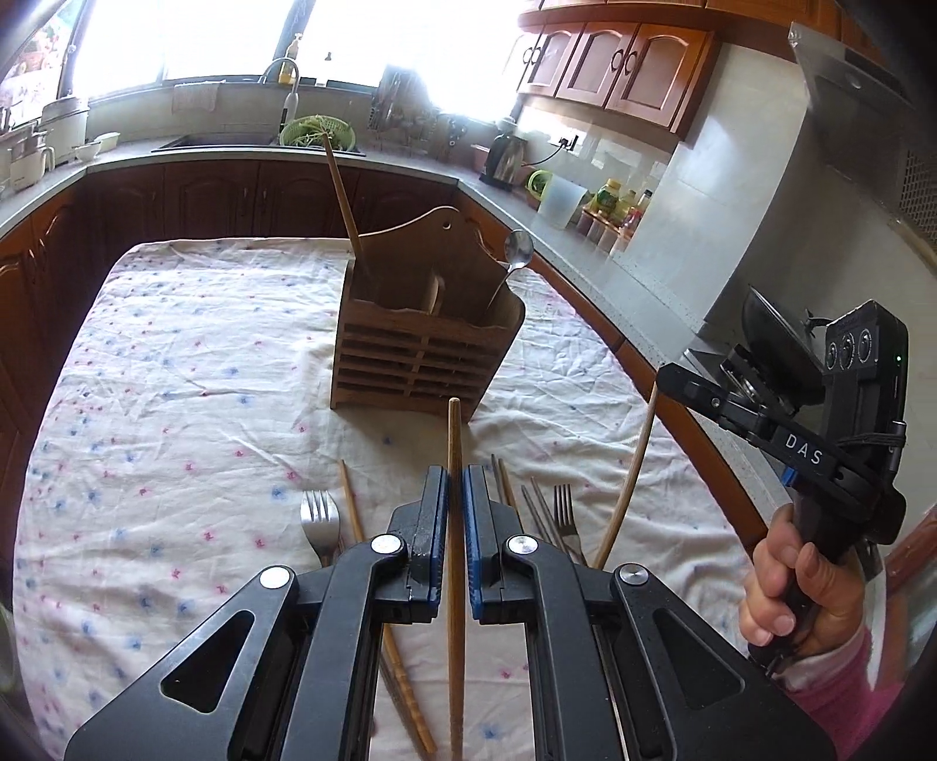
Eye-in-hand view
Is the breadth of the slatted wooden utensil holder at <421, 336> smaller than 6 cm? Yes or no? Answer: no
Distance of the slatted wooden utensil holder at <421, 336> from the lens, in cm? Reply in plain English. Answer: Measured from the camera, the slatted wooden utensil holder at <421, 336> is 29.0 cm away.
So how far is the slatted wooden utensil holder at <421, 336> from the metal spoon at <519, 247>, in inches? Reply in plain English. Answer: As the crow flies, the slatted wooden utensil holder at <421, 336> to the metal spoon at <519, 247> is 4.9 in.
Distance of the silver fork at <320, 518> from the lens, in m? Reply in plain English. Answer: In camera coordinates, the silver fork at <320, 518> has a depth of 0.235 m.
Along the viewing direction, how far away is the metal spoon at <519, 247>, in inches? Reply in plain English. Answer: From the viewpoint of this photo, the metal spoon at <519, 247> is 12.2 in away.
